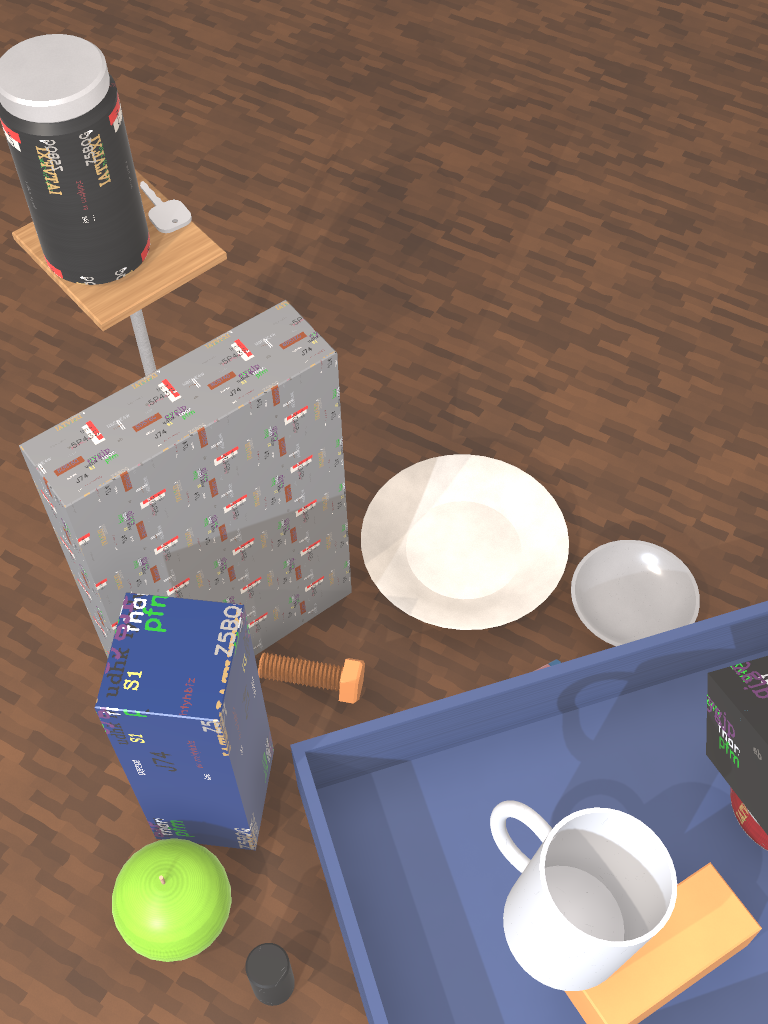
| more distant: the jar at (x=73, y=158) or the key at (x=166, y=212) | key |
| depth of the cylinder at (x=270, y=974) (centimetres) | 79 |
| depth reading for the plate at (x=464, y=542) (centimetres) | 102 |
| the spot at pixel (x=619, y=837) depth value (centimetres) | 76 |
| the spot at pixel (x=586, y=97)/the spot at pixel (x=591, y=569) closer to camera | spot at pixel (x=591, y=569) |
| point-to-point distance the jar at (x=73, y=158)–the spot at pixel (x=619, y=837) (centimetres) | 52 |
